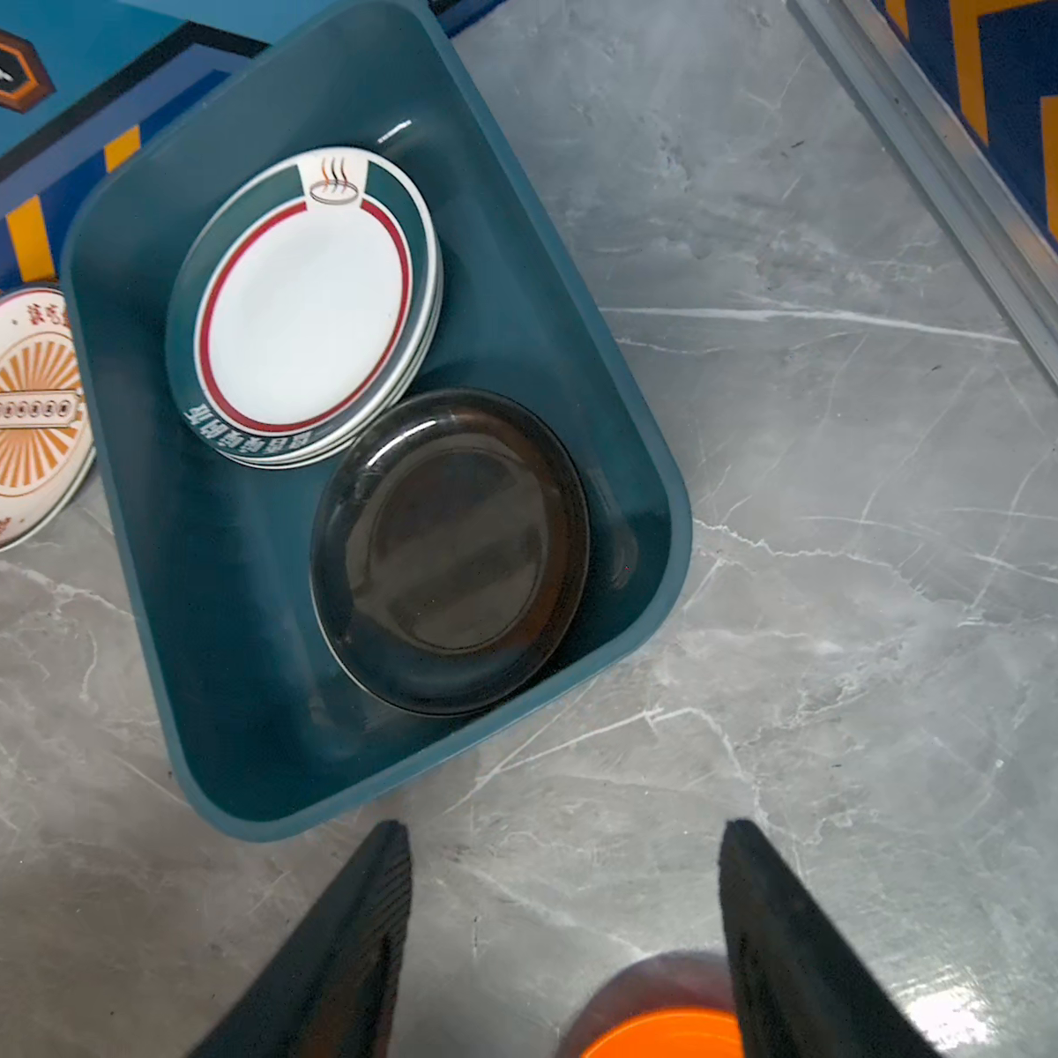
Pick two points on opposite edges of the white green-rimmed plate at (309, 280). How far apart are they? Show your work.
Physical size ~ 17.8 cm
Edge pixels: (170, 379), (432, 225)
Size in pixels = sqrt((432 - 170)**2 + (379 - 225)**2) = 304 px
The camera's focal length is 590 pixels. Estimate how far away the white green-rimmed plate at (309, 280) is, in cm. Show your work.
Distance = focal length * physical size / size in pixels = 590 * 17.8 / 304 = 34.5 cm
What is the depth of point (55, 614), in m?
0.385
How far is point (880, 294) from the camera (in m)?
0.291
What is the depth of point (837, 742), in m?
0.261
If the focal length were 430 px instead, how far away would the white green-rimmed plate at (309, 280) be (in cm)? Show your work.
Distance = focal length * physical size / size in pixels = 430 * 17.8 / 304 = 25.2 cm
